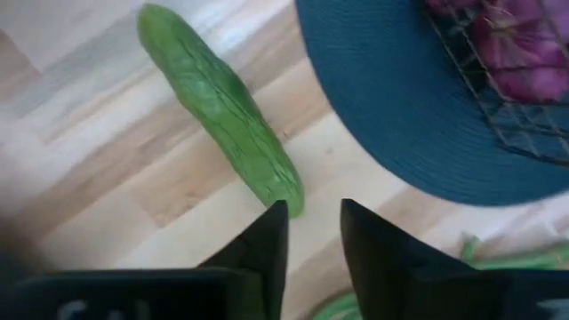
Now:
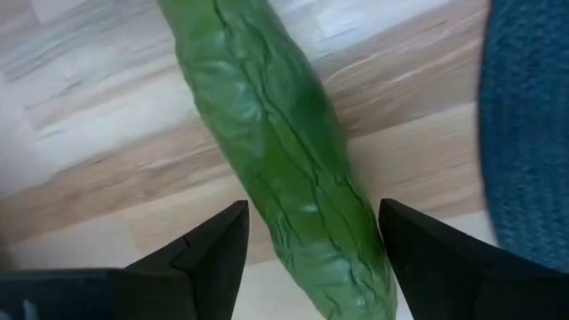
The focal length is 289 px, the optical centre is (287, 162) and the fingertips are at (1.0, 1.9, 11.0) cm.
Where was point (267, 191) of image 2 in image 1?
[223, 130]
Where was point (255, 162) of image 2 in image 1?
[216, 116]
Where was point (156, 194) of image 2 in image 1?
[148, 162]
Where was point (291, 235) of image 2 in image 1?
[241, 153]
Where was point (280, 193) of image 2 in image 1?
[230, 131]
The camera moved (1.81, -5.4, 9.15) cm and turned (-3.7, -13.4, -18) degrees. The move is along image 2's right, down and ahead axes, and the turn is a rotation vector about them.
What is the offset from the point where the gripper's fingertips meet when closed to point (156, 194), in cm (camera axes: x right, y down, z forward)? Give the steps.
In image 1: (148, 162)
Lens distortion: small
Corrected for the turn = (148, 162) rotated by (3.7, 13.4, 18) degrees = (231, 114)
Parallax in y = 114 - 194 = -80 px
Pixels from centre = 114 - 162 = -48 px
Depth = (focal length * move down - pixels from centre * move ahead) / parallax = (289 * (-5.4) - (-48) * 9.15) / (-80) = (-1560.6 - (-439.2)) / (-80) = -1121.4 / (-80) = 14.0 cm
Right of the camera = (x - centre x) * depth / focal length = (156 - 287) * 14.0 / 289 = -6.3 cm
Down from the camera = (y - centre y) * depth / focal length = (194 - 162) * 14.0 / 289 = 1.6 cm
Offset = (right, down, depth) - fingertips = (-6.3, 1.6, 14.0) - (1.0, 1.9, 11.0) = (-7.3, -0.3, 3.0) cm
Between the fingers? no
